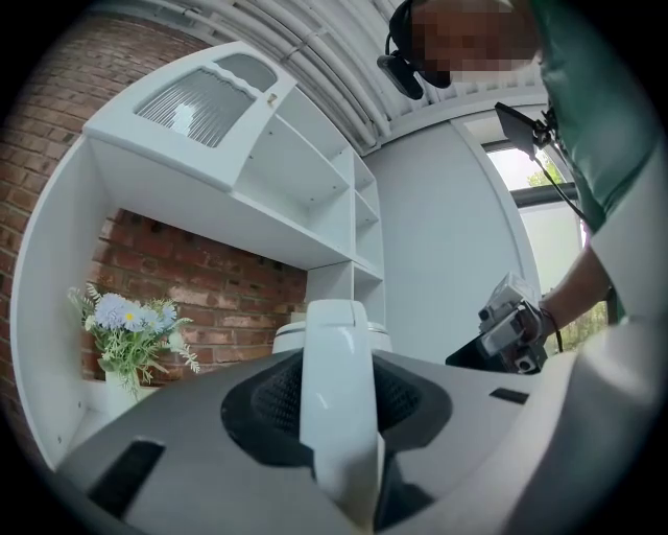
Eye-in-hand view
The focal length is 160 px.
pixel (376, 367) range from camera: 7.9 centimetres.
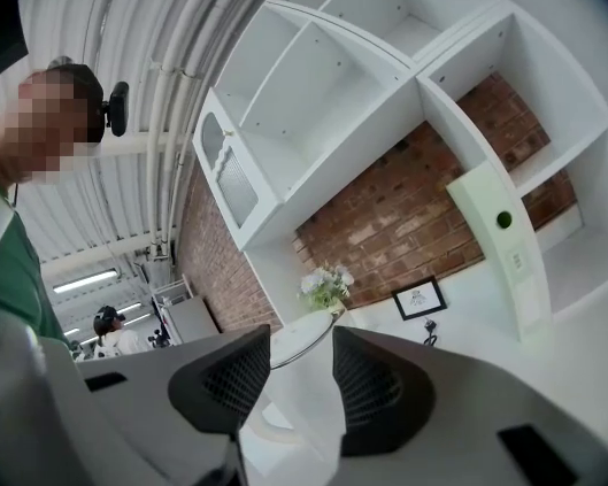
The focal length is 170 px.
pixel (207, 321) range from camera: 225.7 centimetres.
